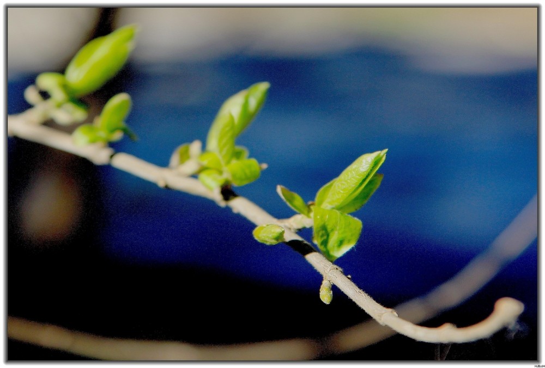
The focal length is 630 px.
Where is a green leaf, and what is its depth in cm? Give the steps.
Pixel: (99, 61)
Edges: (68, 90), (136, 27)
Size in the image = sqrt((136 - 68)**2 + (90 - 27)**2) = 93 px
True size ~ 2.1 cm
Depth = focal length * true size / size in the image = 630 * 2.1 / 93 = 14.2 cm
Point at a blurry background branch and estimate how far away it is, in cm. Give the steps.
Pixel: (297, 345)
Edges: (11, 338), (530, 243)
Size in the image = sqrt((530 - 11)**2 + (338 - 243)**2) = 528 px
True size ~ 21.4 cm
Depth = focal length * true size / size in the image = 630 * 21.4 / 528 = 25.5 cm
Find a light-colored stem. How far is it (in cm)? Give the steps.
Pixel: (259, 219)
Edges: (11, 116), (480, 337)
Size in the image = sqrt((480 - 11)**2 + (337 - 116)**2) = 518 px
True size ~ 11.0 cm
Depth = focal length * true size / size in the image = 630 * 11.0 / 518 = 13.4 cm
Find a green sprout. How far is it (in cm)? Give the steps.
Pixel: (82, 76)
Edges: (44, 111), (135, 28)
Size in the image = sqrt((135 - 44)**2 + (111 - 28)**2) = 123 px
True size ~ 2.9 cm
Depth = focal length * true size / size in the image = 630 * 2.9 / 123 = 14.9 cm
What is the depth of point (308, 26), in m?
0.372
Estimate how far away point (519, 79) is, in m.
0.350
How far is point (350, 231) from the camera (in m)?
0.126
